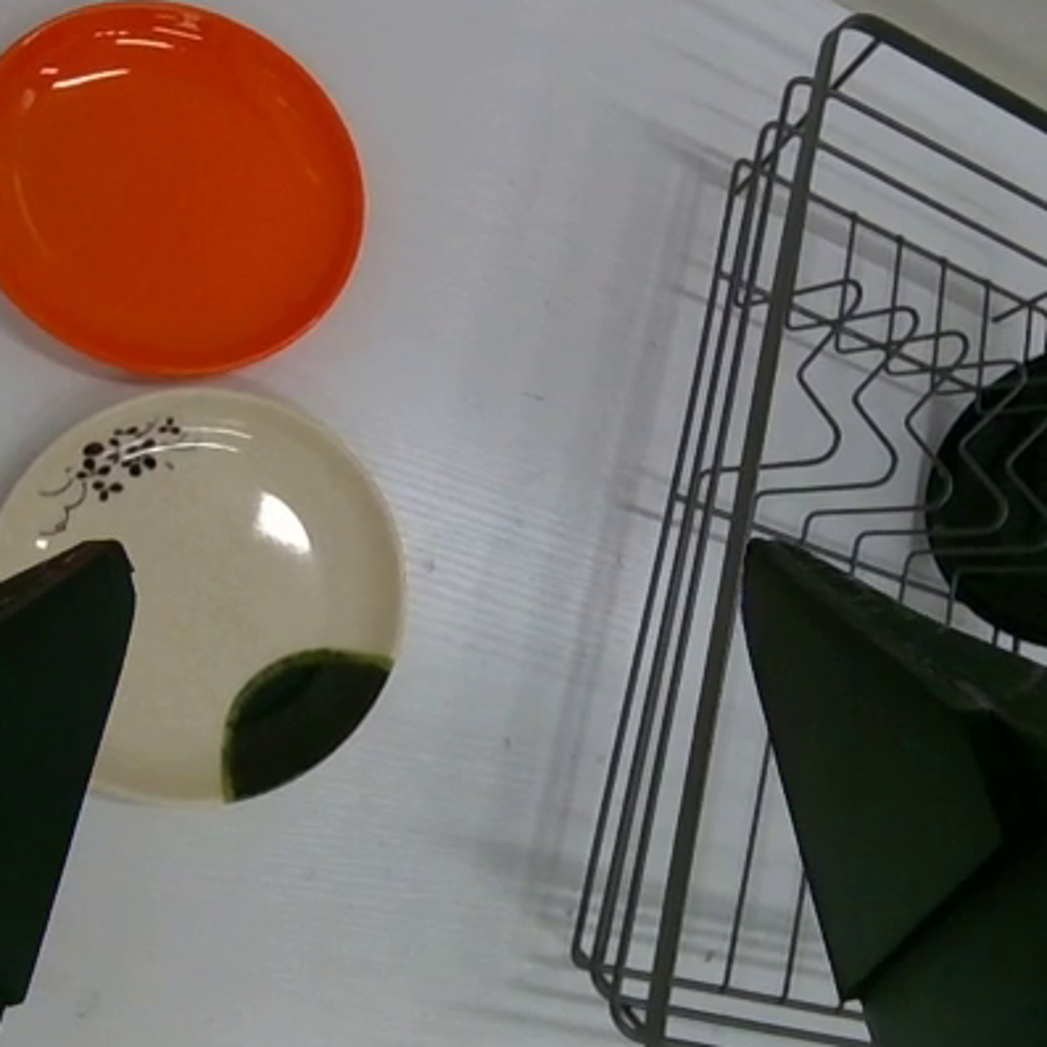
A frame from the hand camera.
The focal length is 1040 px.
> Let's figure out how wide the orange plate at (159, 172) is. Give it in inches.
Something like 5.9 in.
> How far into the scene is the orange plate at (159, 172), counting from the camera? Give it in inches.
About 16.0 in from the camera.
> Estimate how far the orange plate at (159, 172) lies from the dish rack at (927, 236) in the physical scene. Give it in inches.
Estimated: 15.7 in.
